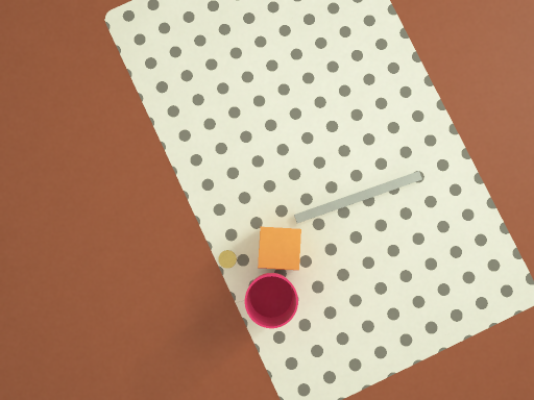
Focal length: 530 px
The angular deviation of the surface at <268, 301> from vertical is 90 degrees.
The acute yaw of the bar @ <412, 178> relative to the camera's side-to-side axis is 19 degrees.
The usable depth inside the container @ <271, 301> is 5 cm.
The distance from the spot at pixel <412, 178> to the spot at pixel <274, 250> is 17 cm.
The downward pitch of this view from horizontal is 85 degrees.
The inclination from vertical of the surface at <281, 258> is 90 degrees.
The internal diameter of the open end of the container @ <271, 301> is 5 cm.
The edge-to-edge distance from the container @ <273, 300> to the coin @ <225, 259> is 3 cm.
